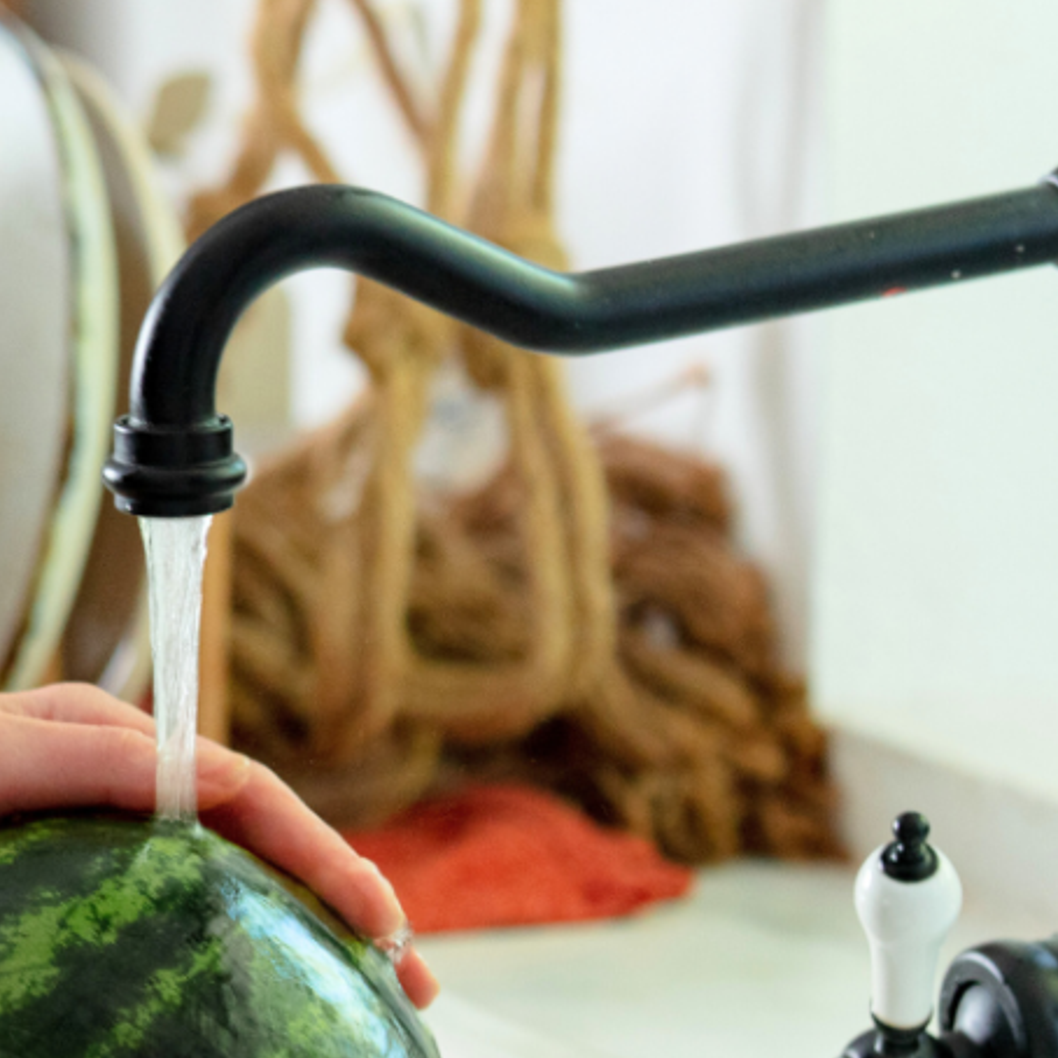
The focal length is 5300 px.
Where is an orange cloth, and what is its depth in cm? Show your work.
Position in the image: (513, 863)
Edges: (355, 847), (693, 877)
Apparent size = sqrt((693 - 355)^2 + (877 - 847)^2) = 339 px
Actual size ≈ 12.1 cm
Distance = focal length * actual size / apparent size = 5300 * 12.1 / 339 = 189.2 cm
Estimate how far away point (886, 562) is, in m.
1.88
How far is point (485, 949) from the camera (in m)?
1.83
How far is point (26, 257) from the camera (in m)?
1.92
